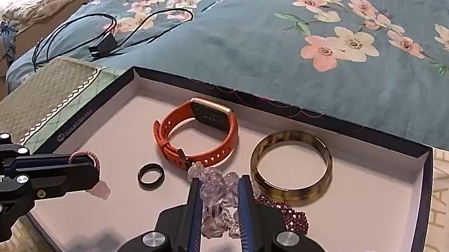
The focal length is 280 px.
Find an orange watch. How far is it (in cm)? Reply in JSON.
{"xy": [210, 113], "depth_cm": 24.1}
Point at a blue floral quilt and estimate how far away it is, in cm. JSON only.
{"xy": [357, 22], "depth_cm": 48.9}
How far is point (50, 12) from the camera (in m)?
1.749
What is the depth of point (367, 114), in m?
0.347
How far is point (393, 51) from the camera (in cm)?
42.2
